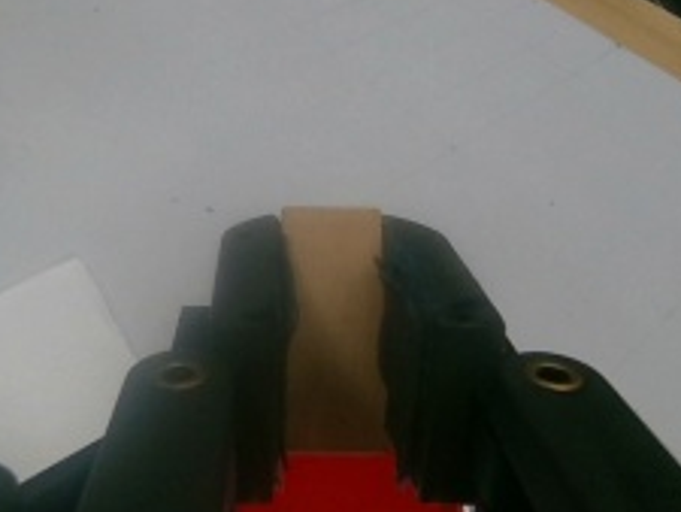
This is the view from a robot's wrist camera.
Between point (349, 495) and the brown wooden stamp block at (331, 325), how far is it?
about 0.125 m

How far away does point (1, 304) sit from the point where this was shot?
about 0.238 m

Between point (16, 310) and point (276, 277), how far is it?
about 0.189 m

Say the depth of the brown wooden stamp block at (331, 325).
about 0.097 m

